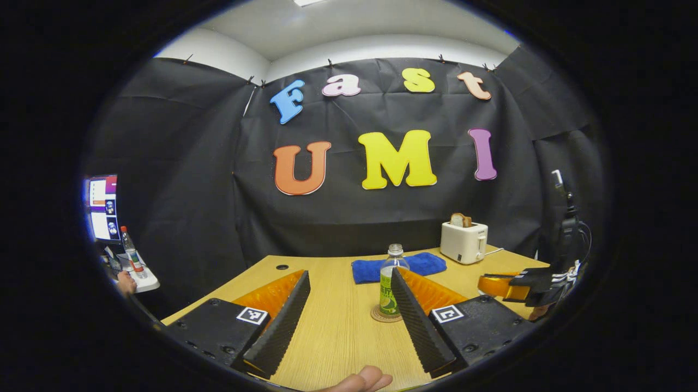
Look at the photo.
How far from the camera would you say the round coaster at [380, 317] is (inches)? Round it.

11 inches

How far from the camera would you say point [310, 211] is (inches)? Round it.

29 inches

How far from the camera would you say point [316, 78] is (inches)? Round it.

31 inches

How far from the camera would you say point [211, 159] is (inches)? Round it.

25 inches

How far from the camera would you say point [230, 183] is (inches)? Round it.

29 inches

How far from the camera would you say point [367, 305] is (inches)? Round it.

13 inches

